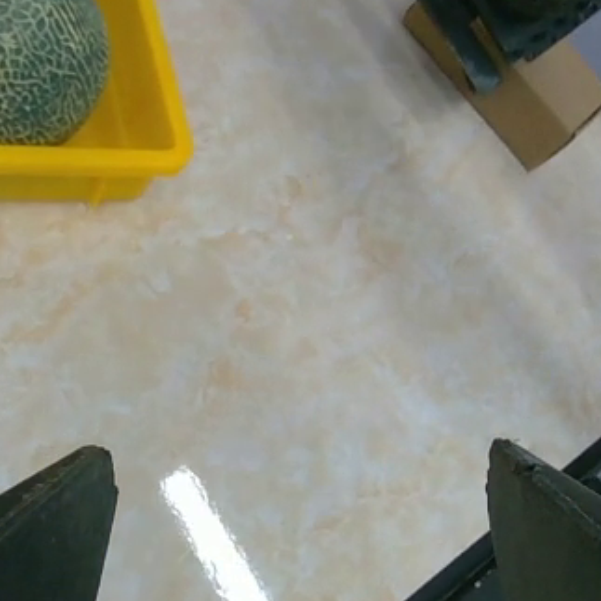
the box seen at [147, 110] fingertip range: 352mm
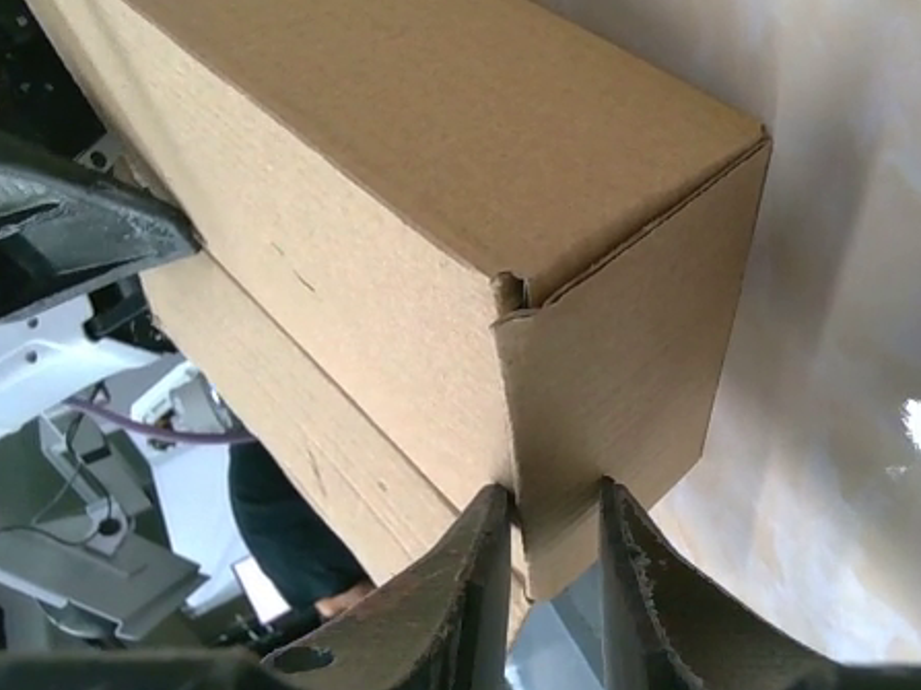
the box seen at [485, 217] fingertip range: 61mm
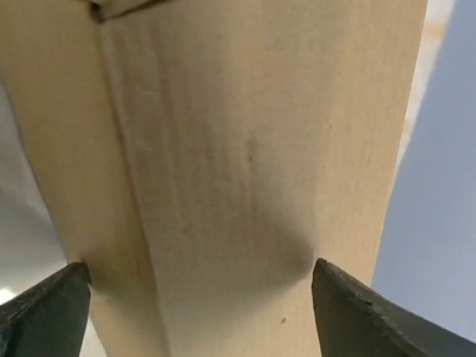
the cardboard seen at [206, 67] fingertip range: 76mm
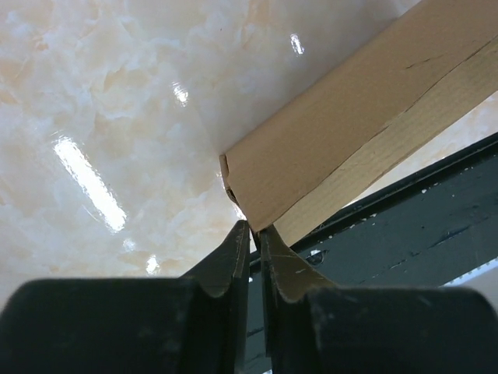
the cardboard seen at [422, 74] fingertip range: 118mm
